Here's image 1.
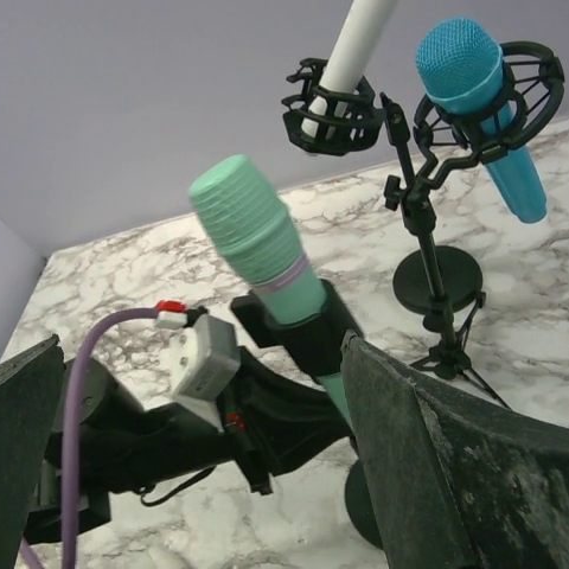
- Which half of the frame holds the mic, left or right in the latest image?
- Right
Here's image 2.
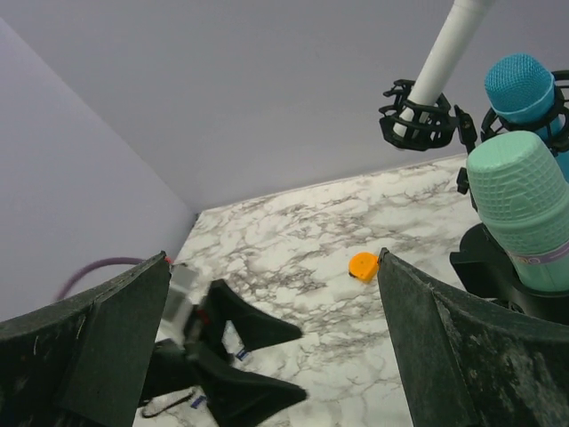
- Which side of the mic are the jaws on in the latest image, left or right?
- Left
